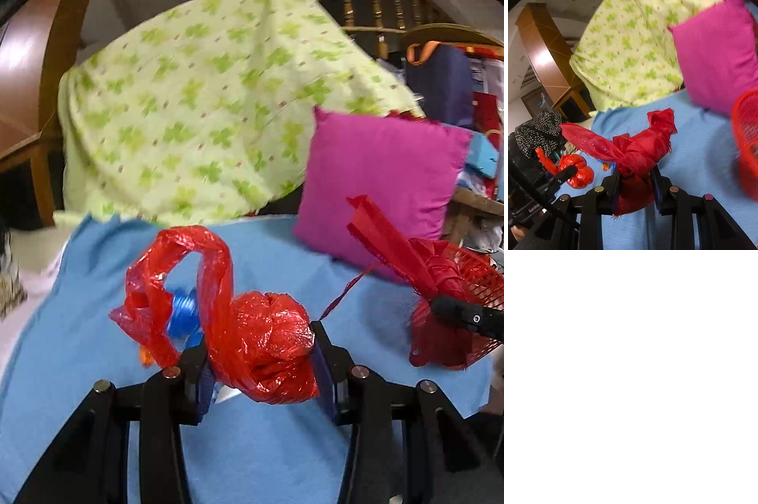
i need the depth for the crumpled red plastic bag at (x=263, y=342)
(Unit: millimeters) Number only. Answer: 99
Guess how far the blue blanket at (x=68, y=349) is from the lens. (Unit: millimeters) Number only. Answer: 301
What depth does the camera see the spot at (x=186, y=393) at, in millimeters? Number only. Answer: 68
